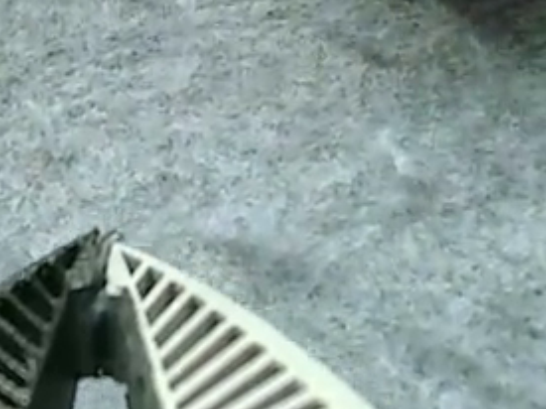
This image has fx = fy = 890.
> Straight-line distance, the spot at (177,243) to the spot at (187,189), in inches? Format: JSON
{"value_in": 0.5}
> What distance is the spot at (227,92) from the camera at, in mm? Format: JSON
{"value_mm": 193}
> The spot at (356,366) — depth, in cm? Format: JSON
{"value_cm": 16.9}
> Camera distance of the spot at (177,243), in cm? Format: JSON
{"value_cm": 18.4}
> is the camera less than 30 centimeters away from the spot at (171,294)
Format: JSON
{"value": true}
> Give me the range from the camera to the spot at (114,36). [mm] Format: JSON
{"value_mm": 204}
